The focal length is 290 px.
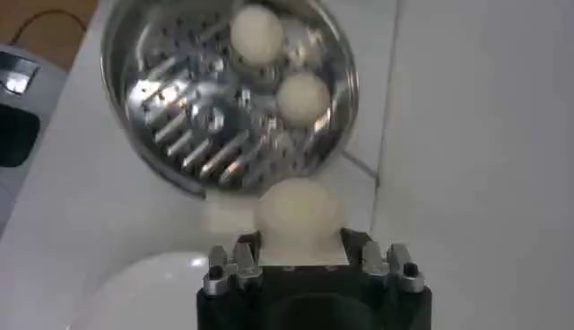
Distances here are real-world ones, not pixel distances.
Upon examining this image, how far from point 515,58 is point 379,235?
14.11 inches

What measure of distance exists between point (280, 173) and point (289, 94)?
4.26 inches

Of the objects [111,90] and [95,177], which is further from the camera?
[95,177]

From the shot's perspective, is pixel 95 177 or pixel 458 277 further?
pixel 95 177

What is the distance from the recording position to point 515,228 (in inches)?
13.03

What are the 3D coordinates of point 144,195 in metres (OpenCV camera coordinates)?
(-0.239, 0.044, 0.481)

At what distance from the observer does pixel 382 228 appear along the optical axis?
57.3 centimetres

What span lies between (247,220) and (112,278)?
0.26m

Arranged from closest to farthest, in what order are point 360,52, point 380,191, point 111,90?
point 111,90 → point 380,191 → point 360,52

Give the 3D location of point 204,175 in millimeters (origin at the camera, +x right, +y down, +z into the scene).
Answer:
(-107, 8, 371)

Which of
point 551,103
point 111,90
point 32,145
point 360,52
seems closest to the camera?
point 111,90

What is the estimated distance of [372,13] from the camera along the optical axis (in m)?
0.70

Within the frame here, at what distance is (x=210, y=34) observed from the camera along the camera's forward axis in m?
0.41

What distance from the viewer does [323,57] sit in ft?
1.37

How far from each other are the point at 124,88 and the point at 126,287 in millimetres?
289

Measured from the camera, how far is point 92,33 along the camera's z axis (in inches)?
20.12

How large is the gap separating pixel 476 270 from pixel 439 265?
0.204 feet

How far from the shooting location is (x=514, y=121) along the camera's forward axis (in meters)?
0.37

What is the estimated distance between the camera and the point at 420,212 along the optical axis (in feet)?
1.58

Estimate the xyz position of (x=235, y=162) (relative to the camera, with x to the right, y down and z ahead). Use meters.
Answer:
(-0.071, -0.009, 0.386)

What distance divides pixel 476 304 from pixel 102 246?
528 millimetres

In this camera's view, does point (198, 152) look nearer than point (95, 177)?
Yes

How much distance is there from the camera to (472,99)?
440 millimetres
